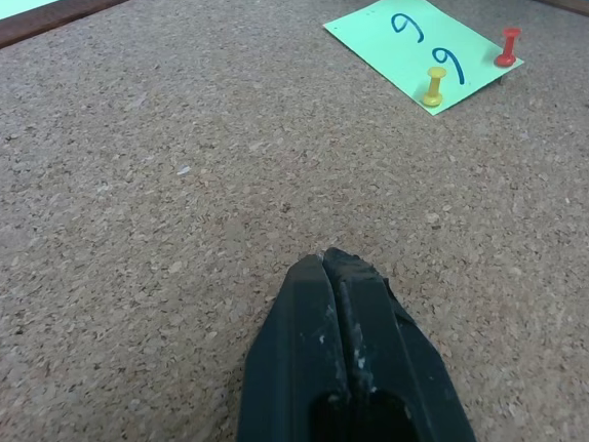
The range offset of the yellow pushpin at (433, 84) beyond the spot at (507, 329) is 2.2 in.
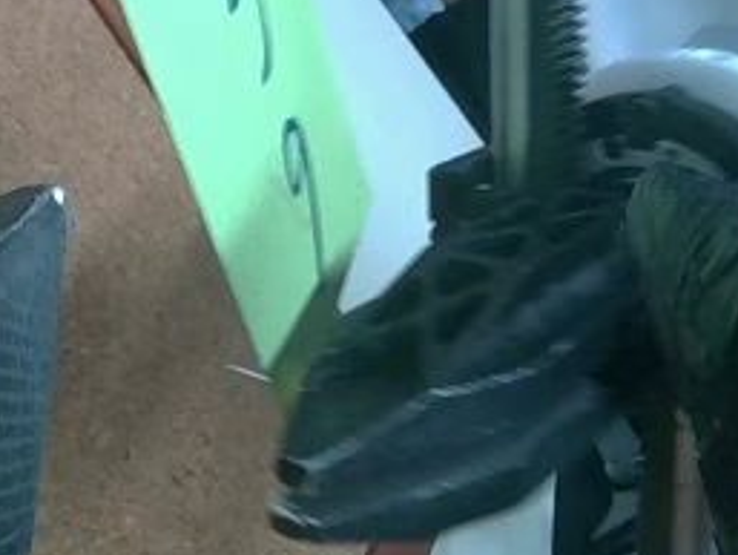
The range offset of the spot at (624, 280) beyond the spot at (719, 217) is 1.5 in.
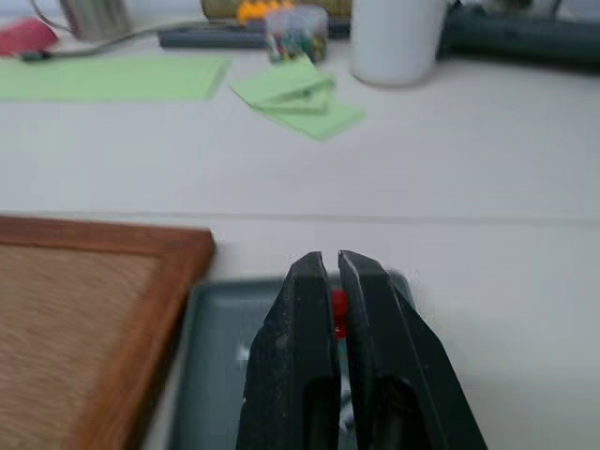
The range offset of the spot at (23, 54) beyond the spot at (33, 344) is 10.3 in.
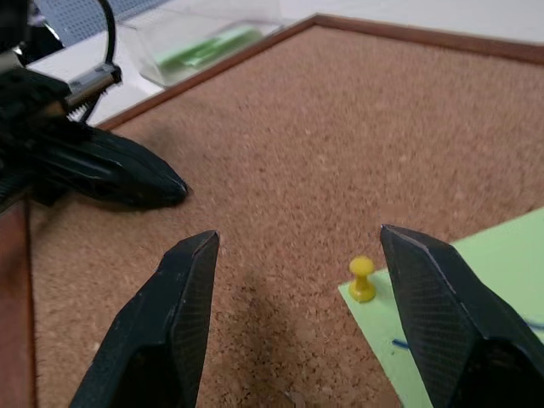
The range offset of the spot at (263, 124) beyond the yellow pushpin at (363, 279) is 3.7 in.
